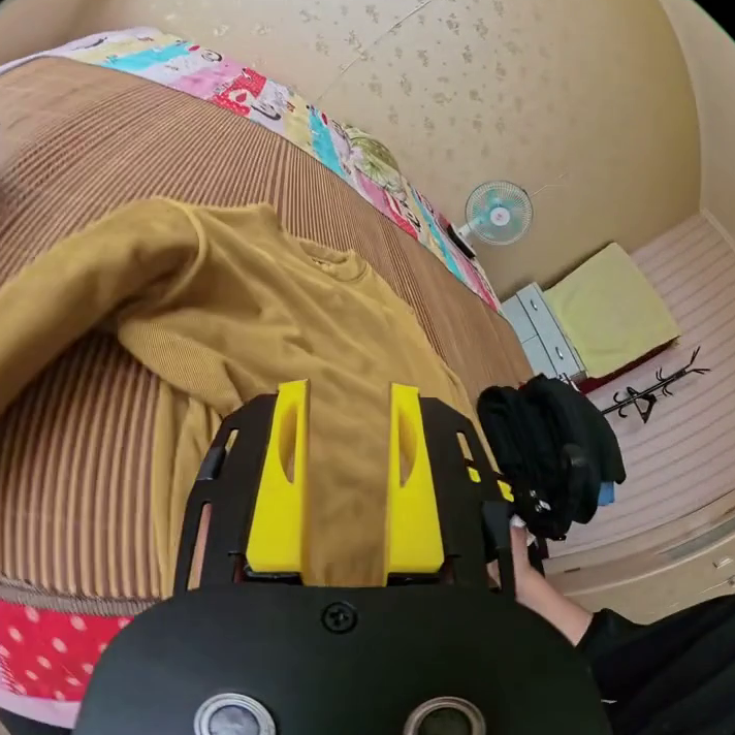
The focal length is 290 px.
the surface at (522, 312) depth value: 241.4 centimetres
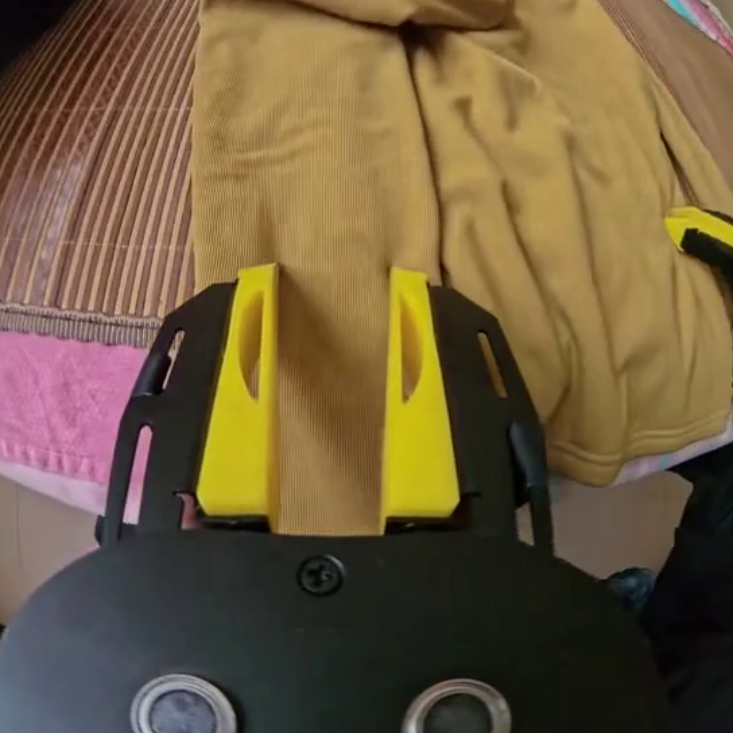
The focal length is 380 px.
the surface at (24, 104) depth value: 16.9 centimetres
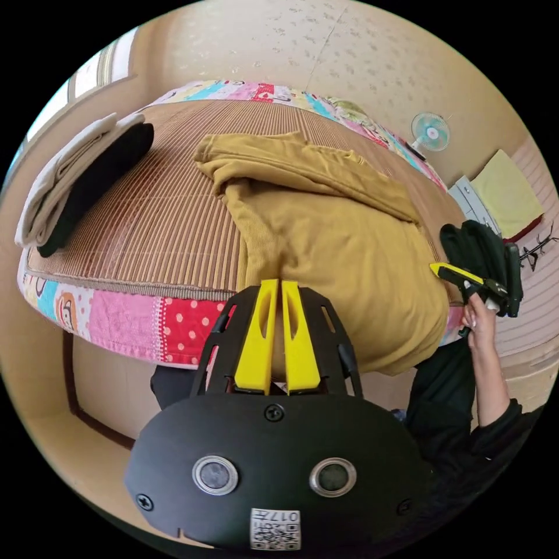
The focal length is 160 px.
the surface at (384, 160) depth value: 53.1 centimetres
